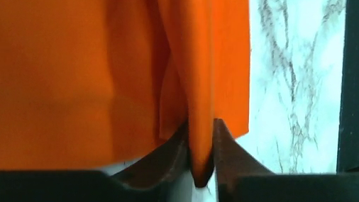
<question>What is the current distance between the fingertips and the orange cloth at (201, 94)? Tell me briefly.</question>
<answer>From the end effector fingertips to the orange cloth at (201, 94) it is 1.4 in.</answer>
